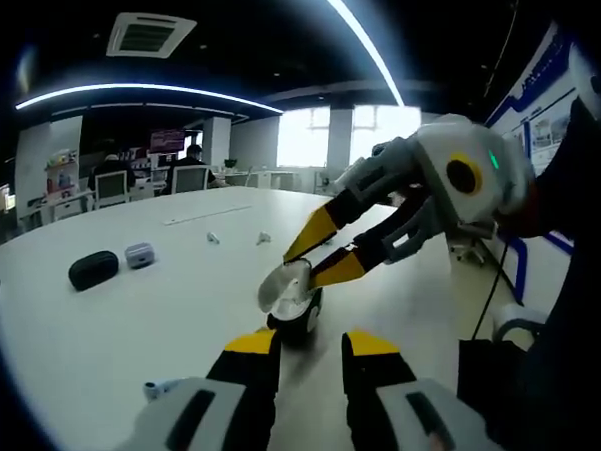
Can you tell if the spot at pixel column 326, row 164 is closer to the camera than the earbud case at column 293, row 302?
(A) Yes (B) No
(B)
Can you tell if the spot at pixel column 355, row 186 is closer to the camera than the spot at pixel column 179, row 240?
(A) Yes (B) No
(A)
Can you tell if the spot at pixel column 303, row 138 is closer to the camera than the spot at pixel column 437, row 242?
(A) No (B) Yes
(A)
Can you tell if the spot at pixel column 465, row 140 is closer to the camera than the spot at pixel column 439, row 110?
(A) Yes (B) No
(A)
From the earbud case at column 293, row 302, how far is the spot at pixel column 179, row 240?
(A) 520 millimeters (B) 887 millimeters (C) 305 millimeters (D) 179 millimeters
(C)
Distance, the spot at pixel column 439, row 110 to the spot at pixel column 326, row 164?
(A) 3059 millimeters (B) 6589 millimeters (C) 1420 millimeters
(A)
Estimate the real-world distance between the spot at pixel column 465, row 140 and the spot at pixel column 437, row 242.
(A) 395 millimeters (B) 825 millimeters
(A)
